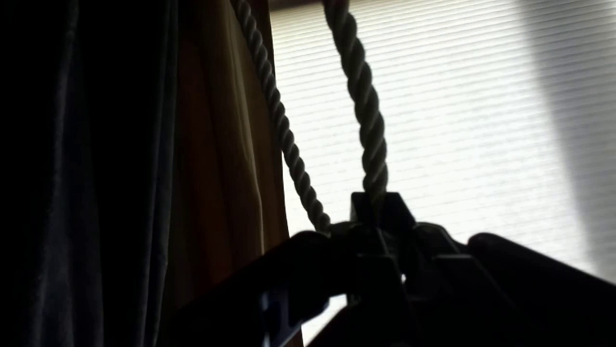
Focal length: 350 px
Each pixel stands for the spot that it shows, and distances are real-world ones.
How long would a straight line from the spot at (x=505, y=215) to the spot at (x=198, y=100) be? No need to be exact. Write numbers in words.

seven hundred twenty millimetres

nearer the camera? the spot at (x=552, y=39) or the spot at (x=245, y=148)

the spot at (x=245, y=148)

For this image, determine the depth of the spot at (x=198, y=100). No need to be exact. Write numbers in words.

six hundred eighty-nine millimetres

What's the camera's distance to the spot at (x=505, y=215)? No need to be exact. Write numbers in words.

eight hundred sixteen millimetres

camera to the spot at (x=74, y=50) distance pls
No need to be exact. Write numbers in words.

two hundred eighty-two millimetres

